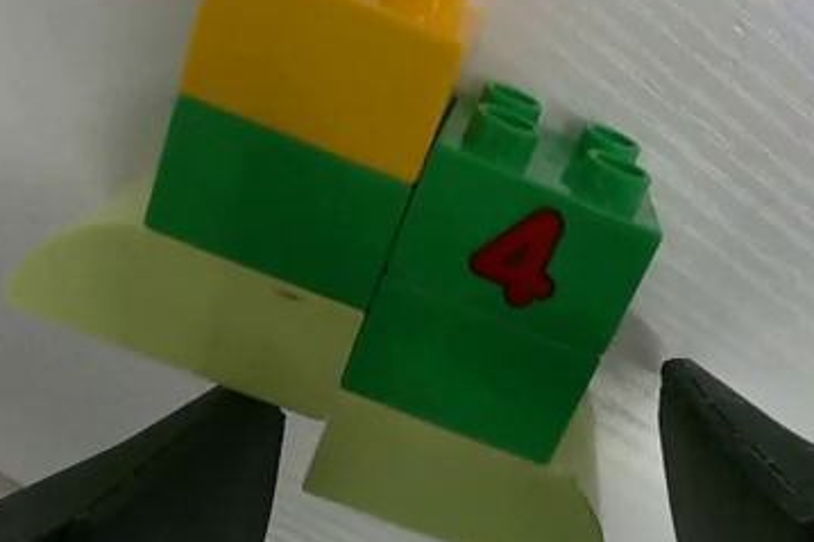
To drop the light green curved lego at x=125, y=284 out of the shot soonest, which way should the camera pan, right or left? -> right
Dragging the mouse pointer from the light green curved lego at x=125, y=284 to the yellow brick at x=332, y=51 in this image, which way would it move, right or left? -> right
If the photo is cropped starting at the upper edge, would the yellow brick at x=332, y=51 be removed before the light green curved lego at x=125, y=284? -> yes
